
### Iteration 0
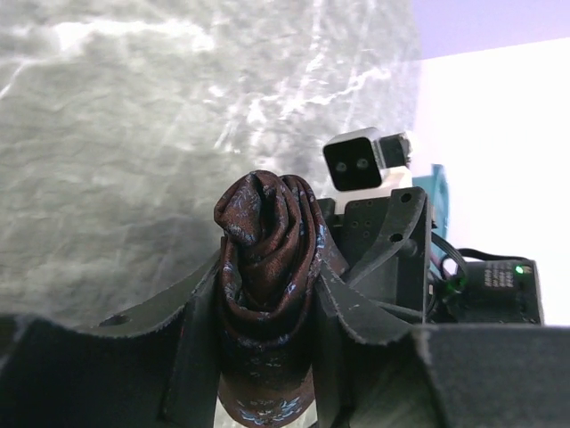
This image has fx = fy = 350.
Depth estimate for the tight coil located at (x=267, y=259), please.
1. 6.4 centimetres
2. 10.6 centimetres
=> 2
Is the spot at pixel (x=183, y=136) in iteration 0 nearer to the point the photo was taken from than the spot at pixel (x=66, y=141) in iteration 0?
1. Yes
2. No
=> 2

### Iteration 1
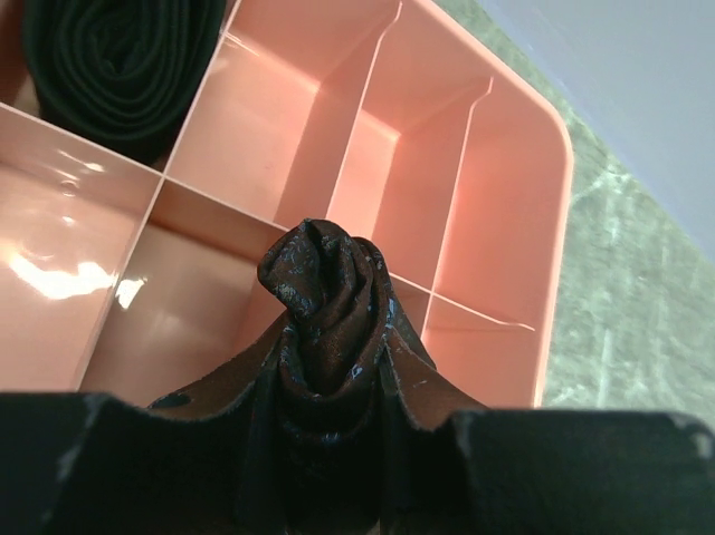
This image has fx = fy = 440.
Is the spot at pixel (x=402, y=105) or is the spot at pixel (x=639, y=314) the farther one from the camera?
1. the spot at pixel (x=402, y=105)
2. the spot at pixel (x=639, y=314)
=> 2
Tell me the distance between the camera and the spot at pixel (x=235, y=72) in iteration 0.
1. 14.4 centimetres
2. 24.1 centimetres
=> 2
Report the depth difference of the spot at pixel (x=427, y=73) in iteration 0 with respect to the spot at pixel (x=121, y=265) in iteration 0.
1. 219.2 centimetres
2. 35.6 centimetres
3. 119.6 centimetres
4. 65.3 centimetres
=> 4
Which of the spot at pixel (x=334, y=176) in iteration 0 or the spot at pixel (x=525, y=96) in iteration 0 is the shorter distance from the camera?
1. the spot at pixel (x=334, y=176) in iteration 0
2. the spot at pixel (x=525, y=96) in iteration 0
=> 1
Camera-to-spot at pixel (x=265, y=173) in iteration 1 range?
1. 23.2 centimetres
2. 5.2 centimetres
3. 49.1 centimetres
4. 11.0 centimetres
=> 1
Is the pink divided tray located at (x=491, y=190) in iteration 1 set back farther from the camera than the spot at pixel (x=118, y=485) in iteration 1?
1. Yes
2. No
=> 1
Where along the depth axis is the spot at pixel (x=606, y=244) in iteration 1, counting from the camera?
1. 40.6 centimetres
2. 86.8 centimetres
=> 1
